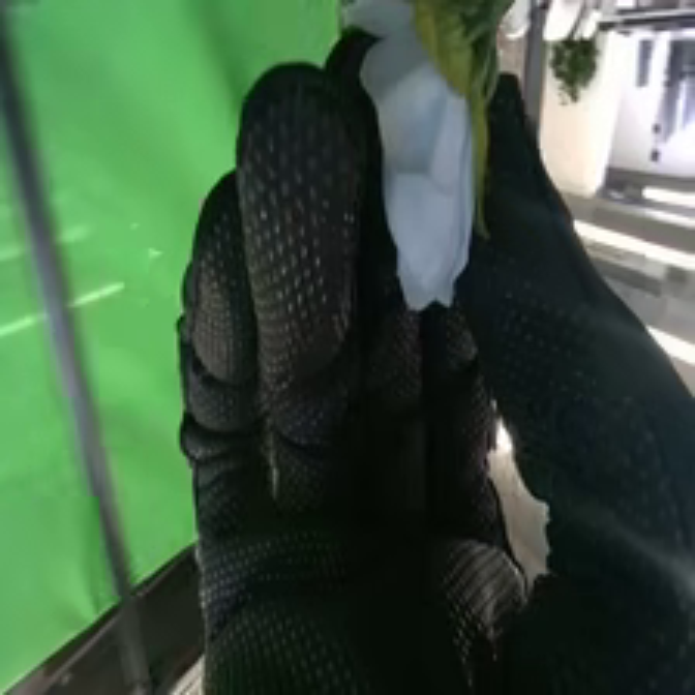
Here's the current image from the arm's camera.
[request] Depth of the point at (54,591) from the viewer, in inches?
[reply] 41.3 inches.
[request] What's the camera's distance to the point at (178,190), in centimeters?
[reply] Roughly 103.5 centimeters.
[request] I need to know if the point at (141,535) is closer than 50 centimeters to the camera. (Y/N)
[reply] N
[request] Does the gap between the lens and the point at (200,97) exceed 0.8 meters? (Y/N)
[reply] Y
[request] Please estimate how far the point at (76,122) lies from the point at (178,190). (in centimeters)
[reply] 24.9 centimeters or so.
